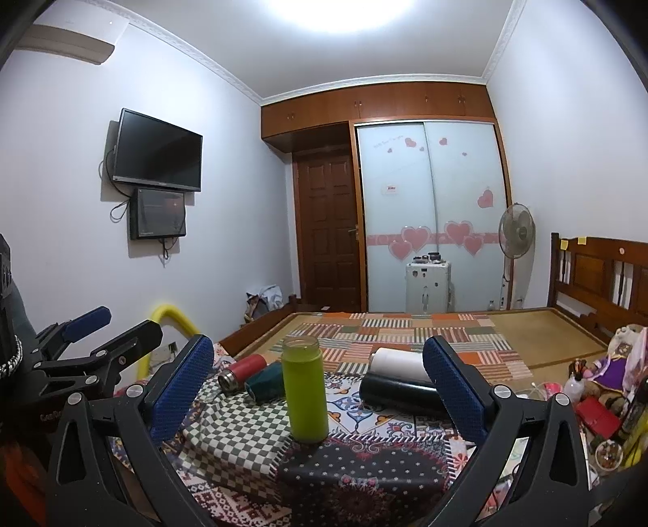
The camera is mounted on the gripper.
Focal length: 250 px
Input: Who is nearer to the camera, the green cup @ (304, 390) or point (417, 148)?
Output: green cup @ (304, 390)
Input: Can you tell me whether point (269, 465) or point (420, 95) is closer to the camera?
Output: point (269, 465)
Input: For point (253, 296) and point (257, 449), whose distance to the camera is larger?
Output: point (253, 296)
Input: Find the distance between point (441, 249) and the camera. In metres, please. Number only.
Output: 2.13
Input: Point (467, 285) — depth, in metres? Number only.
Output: 2.07
